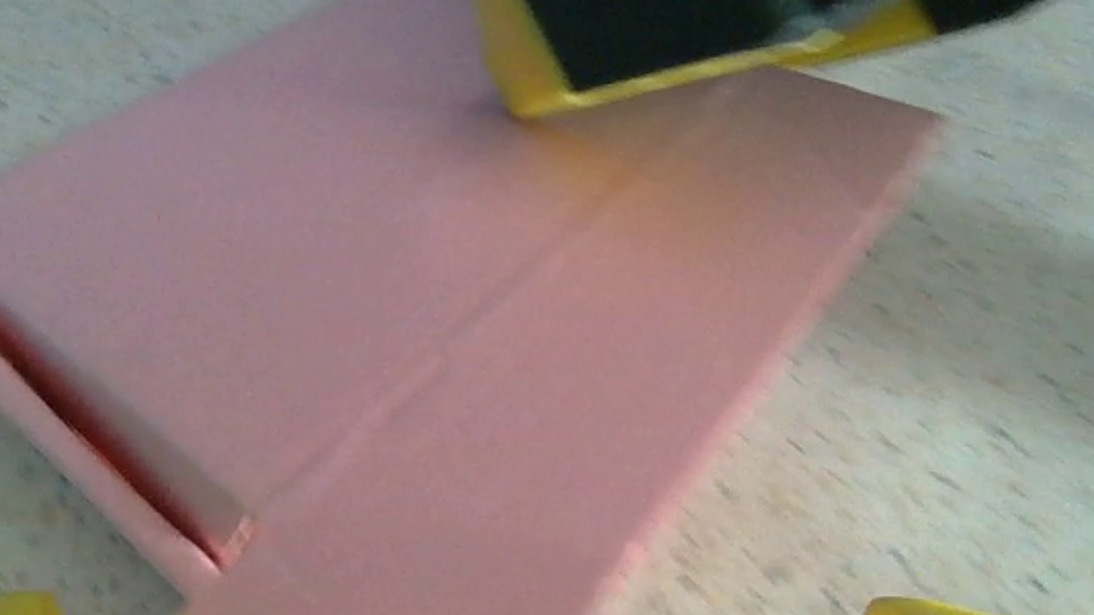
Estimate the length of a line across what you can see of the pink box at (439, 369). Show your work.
Real span ≈ 17.1 cm
Opposite edges: (124, 531), (934, 118)
Span in the image = √((934 - 124)² + (531 - 118)²) = 909 px
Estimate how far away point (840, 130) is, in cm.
15.8
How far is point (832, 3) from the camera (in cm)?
10.3
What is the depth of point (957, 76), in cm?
30.1
